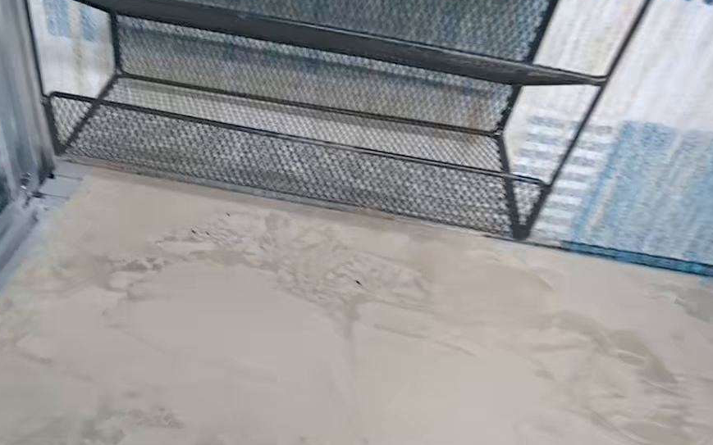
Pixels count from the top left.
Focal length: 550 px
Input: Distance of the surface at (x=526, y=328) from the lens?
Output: 17.3 inches
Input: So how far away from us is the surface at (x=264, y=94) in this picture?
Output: 18.2 inches
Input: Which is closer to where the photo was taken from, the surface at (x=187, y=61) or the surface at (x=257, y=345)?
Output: The surface at (x=257, y=345)
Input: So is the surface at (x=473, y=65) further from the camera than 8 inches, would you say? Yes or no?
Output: Yes
